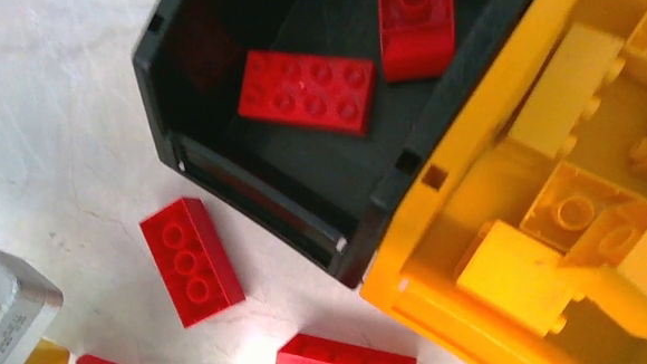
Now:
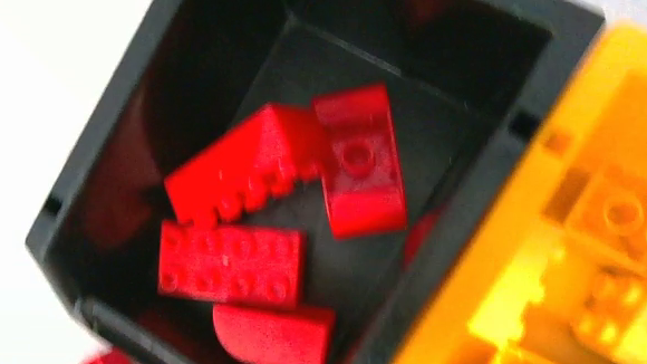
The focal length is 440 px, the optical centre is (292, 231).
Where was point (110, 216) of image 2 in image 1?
[199, 50]
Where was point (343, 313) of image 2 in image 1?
hidden
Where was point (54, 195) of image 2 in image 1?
[158, 14]
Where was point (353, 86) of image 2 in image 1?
out of view
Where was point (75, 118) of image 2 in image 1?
hidden
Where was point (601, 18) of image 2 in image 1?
out of view
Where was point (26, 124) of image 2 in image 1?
[120, 11]
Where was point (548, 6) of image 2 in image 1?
out of view
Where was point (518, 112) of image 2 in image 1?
out of view
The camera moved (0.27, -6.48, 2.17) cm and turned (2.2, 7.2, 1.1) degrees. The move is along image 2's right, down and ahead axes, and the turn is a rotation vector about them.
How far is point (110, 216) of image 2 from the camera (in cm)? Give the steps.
Match in image 1: (199, 50)
Lens distortion: small
Corrected for the turn = (199, 50) rotated by (-2.2, -7.2, -1.1) degrees = (138, 66)
Shift in y = 66 - 216 = -150 px
Pixels from centre = 66 - 231 = -165 px
Depth = (focal length * move down - pixels from centre * move ahead) / shift = (440 * (-6.48) - (-165) * 2.17) / (-150) = (-2851.2 - (-358.05)) / (-150) = -2493.15 / (-150) = 16.6 cm
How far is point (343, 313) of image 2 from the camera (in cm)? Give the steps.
Match in image 1: hidden, so can't triangulate
Depth by eye ≈ 19.9 cm
